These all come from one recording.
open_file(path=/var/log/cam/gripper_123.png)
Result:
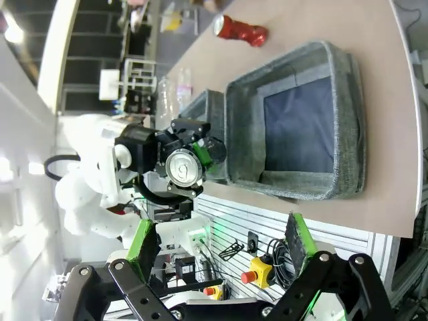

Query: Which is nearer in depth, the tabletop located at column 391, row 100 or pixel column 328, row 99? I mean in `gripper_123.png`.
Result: the tabletop located at column 391, row 100
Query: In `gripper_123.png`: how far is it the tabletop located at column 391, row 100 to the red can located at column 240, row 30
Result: 13.6 inches
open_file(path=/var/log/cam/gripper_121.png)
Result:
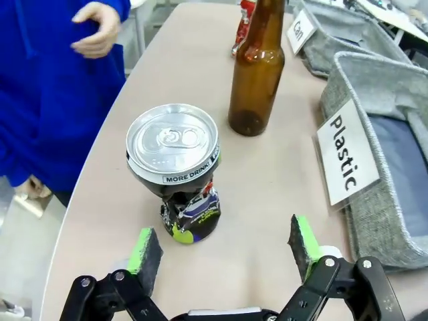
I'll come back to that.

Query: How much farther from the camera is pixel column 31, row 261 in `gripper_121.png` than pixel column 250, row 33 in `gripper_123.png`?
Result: 16.6 inches
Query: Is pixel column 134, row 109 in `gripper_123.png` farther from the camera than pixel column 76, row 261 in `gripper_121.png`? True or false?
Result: true
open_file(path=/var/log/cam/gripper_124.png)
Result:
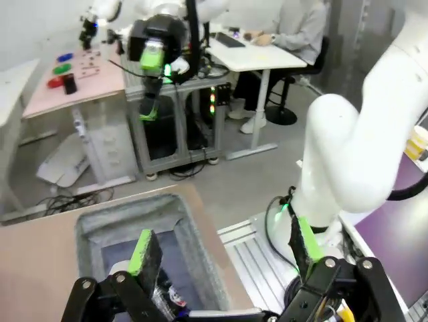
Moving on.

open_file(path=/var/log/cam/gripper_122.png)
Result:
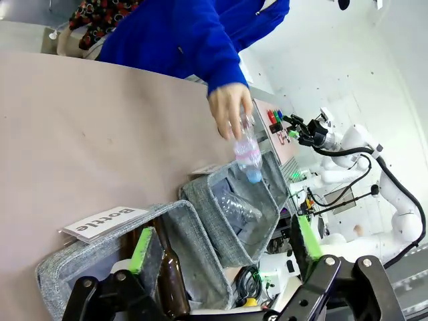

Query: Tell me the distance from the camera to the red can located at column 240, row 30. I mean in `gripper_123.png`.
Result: 18.6 inches
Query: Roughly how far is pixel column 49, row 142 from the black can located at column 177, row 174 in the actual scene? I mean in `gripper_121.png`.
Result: 15.2 inches
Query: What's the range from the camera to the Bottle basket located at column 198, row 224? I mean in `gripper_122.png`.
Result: 16.8 inches
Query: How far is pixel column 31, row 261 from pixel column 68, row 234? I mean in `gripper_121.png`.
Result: 44.1 inches
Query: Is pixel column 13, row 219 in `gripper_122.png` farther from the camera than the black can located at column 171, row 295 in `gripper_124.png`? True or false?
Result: false
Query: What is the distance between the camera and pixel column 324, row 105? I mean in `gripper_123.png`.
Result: 14.7 inches
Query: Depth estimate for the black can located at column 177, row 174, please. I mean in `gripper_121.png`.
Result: 5.0 inches
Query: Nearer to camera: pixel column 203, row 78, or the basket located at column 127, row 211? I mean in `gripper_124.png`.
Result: the basket located at column 127, row 211
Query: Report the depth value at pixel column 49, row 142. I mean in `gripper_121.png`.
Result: 15.0 inches
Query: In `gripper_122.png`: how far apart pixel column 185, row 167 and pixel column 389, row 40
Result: 133.9 inches
